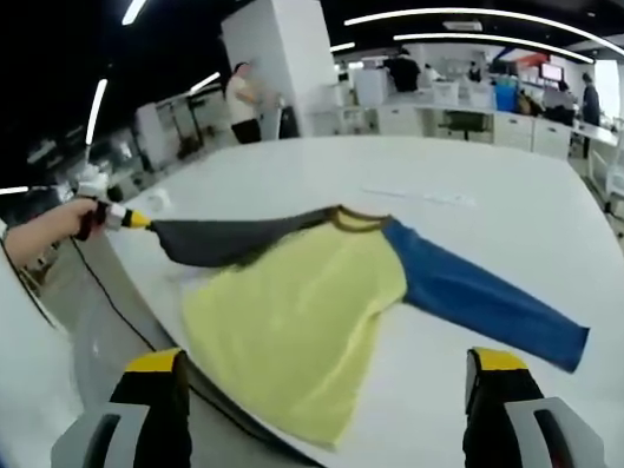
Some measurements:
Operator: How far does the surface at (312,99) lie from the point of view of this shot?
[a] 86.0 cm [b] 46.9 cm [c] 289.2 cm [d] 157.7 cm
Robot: [c] 289.2 cm
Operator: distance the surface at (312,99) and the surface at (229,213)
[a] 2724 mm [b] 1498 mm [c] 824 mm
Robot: [a] 2724 mm
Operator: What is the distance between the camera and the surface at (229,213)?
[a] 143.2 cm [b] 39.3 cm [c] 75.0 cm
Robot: [c] 75.0 cm
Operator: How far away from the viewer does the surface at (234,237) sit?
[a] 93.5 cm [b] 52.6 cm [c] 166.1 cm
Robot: [b] 52.6 cm
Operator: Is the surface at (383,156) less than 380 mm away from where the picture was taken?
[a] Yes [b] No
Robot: [b] No
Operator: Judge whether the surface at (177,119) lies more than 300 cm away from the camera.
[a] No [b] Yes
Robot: [b] Yes
